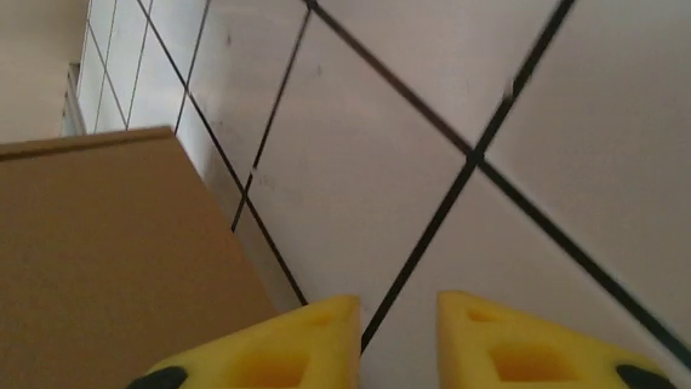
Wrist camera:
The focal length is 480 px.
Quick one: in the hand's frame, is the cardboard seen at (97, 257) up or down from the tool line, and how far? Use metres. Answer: down: 0.054
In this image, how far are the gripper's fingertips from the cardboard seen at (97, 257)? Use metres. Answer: 0.153
